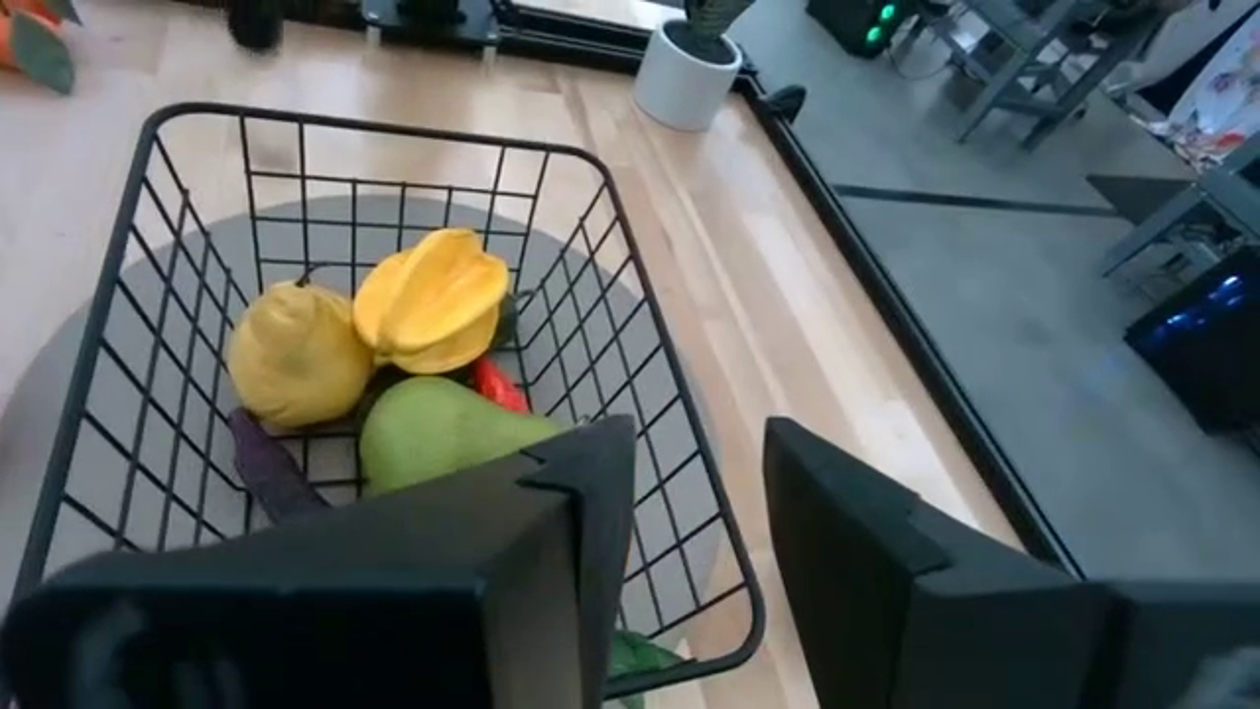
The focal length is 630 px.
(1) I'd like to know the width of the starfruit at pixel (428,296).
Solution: Around 8.6 cm
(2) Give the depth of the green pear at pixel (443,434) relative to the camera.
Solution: Around 28.0 cm
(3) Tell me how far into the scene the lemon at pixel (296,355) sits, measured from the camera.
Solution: Around 29.6 cm
